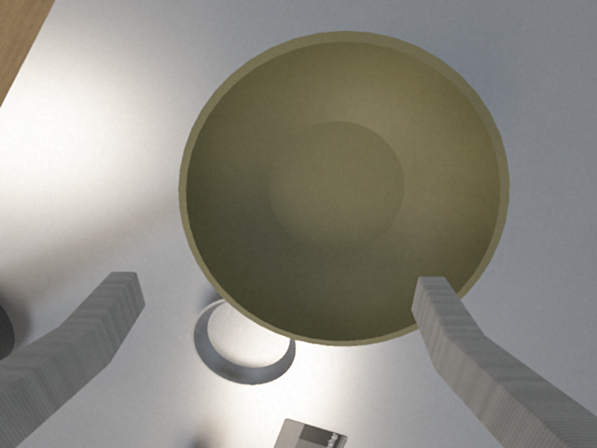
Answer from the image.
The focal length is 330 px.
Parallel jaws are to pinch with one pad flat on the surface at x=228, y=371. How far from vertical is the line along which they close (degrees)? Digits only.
61

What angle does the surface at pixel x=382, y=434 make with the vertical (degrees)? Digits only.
90

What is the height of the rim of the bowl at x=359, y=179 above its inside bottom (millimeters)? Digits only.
43

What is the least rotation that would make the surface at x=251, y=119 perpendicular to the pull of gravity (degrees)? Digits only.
46

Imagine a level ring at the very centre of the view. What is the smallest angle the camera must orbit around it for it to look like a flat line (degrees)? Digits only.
69

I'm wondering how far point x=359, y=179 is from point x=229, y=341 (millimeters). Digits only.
151

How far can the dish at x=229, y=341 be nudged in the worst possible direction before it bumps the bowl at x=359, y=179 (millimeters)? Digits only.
22

